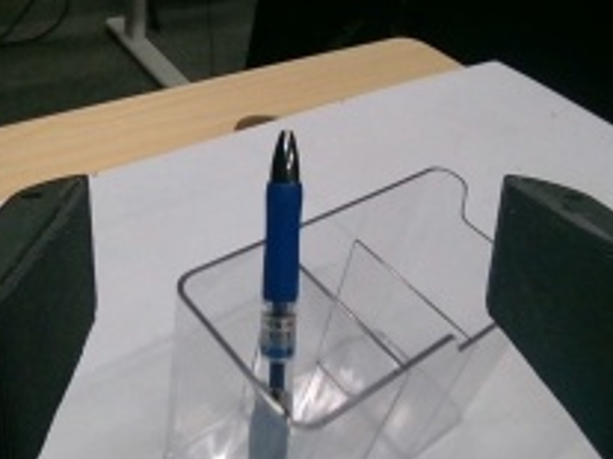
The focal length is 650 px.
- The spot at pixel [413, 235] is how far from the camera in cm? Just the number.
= 27.2
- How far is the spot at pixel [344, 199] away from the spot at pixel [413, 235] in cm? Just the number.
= 13.6
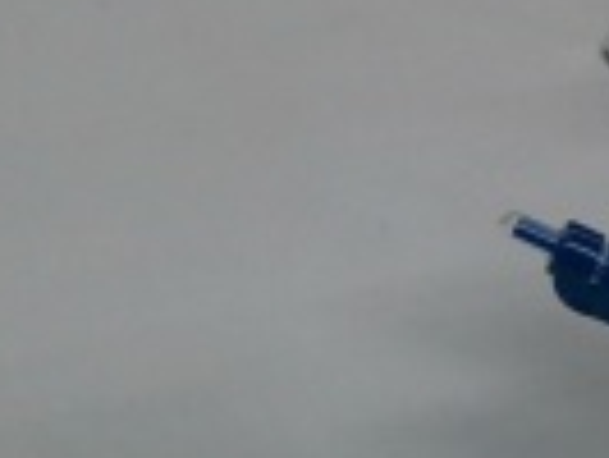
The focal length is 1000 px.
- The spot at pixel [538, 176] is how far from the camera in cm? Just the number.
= 26.7
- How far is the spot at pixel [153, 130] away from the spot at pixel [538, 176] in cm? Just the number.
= 10.3
